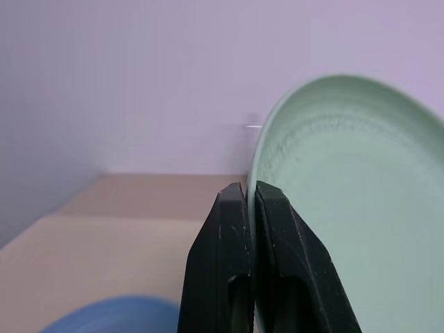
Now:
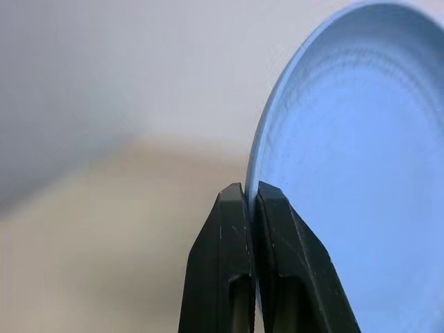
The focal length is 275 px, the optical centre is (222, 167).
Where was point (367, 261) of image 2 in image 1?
hidden
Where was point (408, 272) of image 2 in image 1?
hidden
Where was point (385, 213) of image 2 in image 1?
hidden
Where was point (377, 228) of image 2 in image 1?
hidden
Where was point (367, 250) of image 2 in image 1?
hidden
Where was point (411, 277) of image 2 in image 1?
hidden
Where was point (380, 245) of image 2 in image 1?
hidden
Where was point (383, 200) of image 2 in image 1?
hidden
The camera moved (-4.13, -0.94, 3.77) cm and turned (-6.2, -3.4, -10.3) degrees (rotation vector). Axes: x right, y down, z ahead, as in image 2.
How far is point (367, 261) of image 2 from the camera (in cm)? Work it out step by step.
Same point in image 1: hidden, so can't triangulate
Depth ≈ 14.1 cm
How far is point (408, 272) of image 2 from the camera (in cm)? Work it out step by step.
Same point in image 1: hidden, so can't triangulate
Depth ≈ 15.7 cm
